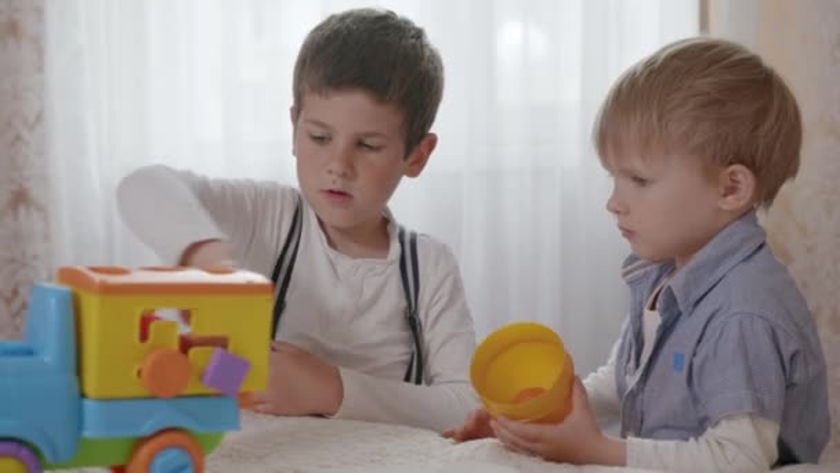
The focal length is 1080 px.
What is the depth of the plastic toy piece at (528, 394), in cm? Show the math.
Edge pixels: (511, 400), (545, 389)
Real span: about 3.9 cm
Apparent span = sqrt((545 - 511)^2 + (400 - 389)^2) = 36 px
Distance = focal length * real span / apparent span = 1080 * 3.9 / 36 = 117.0 cm
